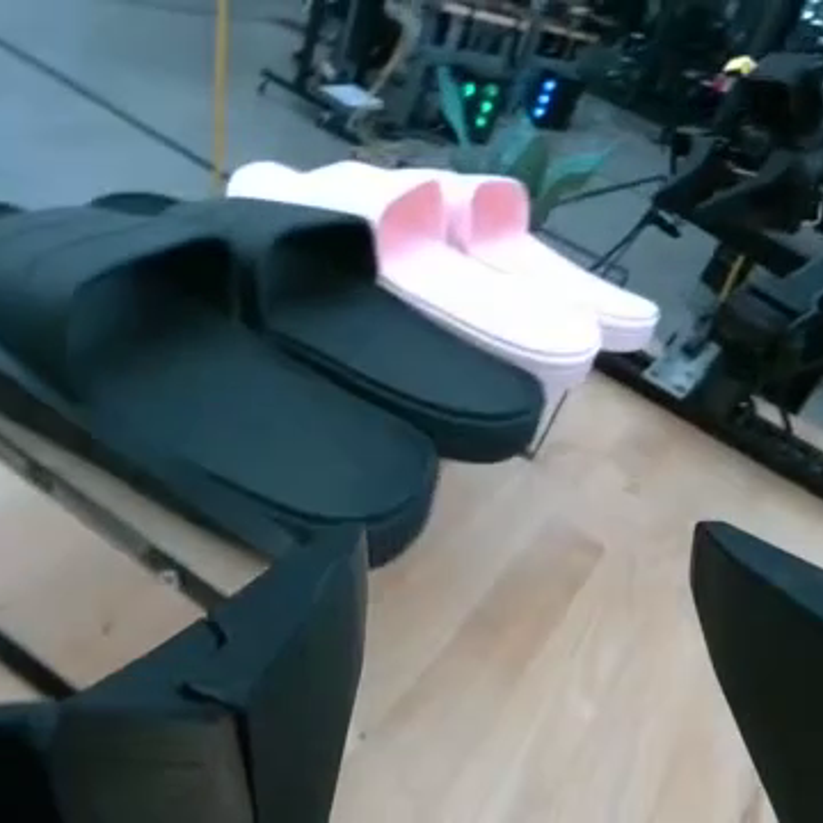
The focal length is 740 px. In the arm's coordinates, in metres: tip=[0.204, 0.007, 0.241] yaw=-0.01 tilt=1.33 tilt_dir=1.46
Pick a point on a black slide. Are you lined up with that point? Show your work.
Black slide: pixel (332, 318)
Where the gripper would land if it went straight down: below the picture
Error right in the picture ≈ -0.036 m
Error up in the picture ≈ 0.224 m
Picture right, in the arm's axes = (cos(yaw), sin(yaw)) = (cos(-0.01), sin(-0.01)) = (1.000, -0.010)
Picture up, in the arm's axes = (-sin(yaw), cos(yaw)) = (0.010, 1.000)
Move = error right * picture right + error up * picture up = -0.036 * (1.000, -0.010) + 0.224 * (0.010, 1.000) = (-0.034, 0.224) m
Goal = tip + move = (0.204, 0.007) + (-0.034, 0.224) = (0.170, 0.231) m
Distance to move = sqrt((-0.034)^2 + 0.224^2) = 0.227 m
Lined up (within 0.02 m)? 0.227 >= 0.02, so no
